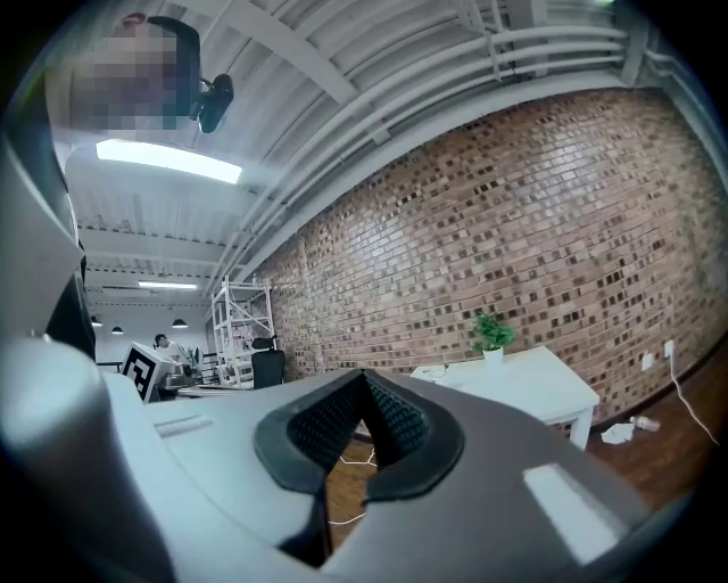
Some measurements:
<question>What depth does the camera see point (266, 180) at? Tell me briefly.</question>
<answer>The estimated depth of point (266, 180) from the camera is 1.7 m.</answer>
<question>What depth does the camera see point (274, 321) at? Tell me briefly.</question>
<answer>The estimated depth of point (274, 321) from the camera is 2.2 m.</answer>
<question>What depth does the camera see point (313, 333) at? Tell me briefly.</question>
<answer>The estimated depth of point (313, 333) from the camera is 1.7 m.</answer>
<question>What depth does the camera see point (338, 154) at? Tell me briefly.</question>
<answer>The estimated depth of point (338, 154) from the camera is 1.3 m.</answer>
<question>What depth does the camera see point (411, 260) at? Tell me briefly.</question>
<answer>The estimated depth of point (411, 260) from the camera is 1.2 m.</answer>
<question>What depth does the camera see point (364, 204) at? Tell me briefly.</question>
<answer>The estimated depth of point (364, 204) from the camera is 1.4 m.</answer>
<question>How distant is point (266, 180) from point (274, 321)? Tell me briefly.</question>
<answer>The actual distance between point (274, 321) and point (266, 180) is close to 1.9 m.</answer>
